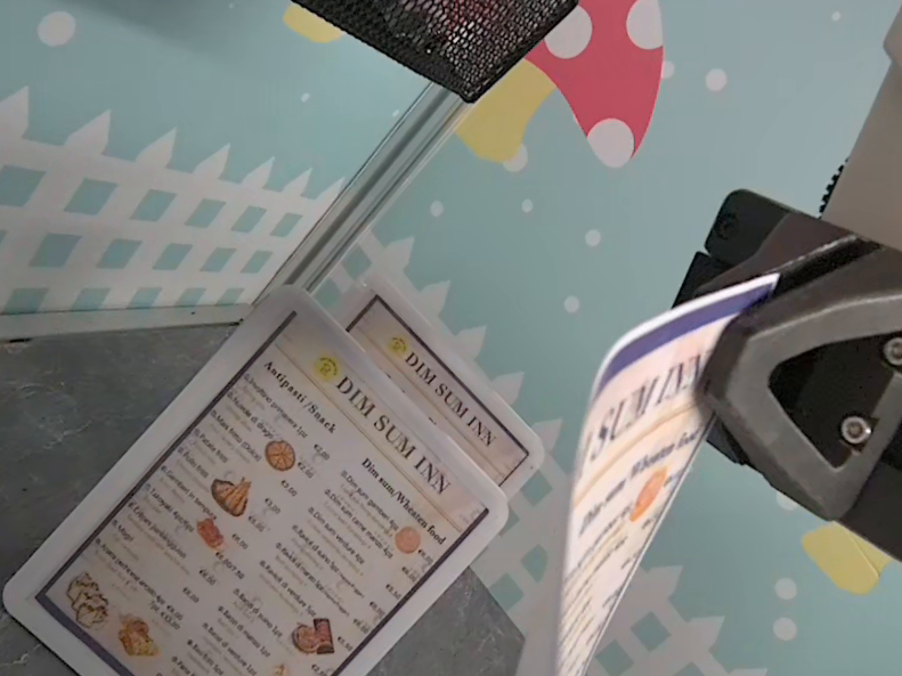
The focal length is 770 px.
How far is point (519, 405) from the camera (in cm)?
80.3
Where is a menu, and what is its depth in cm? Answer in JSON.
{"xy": [298, 515], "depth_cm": 40.5}
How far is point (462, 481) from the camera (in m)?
0.409
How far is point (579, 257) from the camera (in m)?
0.767
